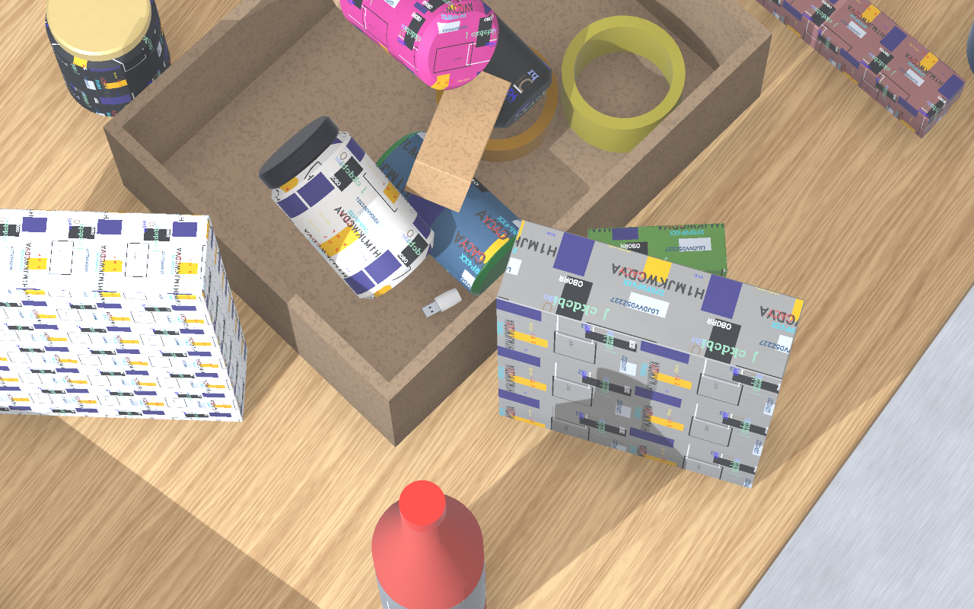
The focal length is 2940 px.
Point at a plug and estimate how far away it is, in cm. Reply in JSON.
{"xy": [442, 302], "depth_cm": 223.0}
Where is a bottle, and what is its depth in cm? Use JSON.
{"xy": [429, 553], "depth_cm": 194.2}
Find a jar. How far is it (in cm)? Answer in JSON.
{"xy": [347, 208], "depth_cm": 213.8}
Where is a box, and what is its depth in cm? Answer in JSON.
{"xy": [456, 141], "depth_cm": 214.9}
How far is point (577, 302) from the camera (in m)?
1.955
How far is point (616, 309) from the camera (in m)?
1.953
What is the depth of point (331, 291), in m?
2.246
